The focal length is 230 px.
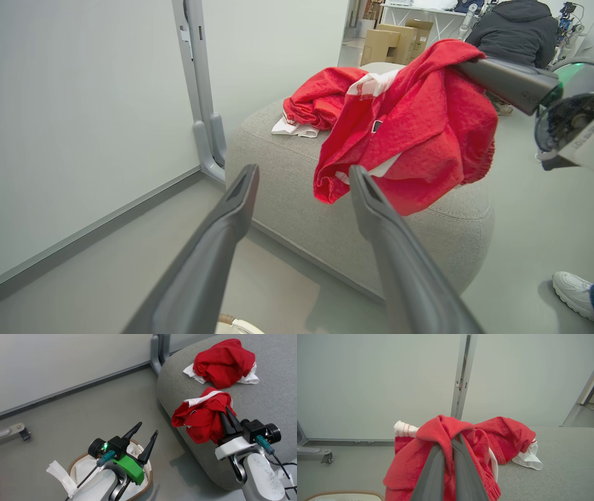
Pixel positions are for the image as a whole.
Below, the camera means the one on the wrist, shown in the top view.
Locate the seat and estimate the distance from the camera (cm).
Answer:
(288, 185), 47.0 cm

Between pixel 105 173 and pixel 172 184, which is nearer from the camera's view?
pixel 105 173

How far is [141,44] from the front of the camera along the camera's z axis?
0.530m

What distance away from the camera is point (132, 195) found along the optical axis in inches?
25.99

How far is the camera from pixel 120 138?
57.4 centimetres

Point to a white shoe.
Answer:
(572, 292)

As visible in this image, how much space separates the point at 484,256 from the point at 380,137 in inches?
12.55

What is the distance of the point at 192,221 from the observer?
0.722 meters

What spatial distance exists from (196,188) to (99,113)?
39.5cm

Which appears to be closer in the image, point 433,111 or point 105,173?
point 433,111

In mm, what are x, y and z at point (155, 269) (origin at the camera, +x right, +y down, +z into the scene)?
(-382, 248, 586)

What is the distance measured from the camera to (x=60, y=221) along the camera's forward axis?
526 mm

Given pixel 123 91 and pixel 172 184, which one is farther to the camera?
pixel 172 184

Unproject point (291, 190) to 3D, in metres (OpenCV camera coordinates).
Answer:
(-0.014, 0.029, 0.470)

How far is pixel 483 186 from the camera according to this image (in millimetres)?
383

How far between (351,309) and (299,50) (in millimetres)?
1025

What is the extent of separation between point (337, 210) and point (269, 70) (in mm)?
735

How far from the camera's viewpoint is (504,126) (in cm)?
161.9

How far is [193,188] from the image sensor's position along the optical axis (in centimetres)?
84.5
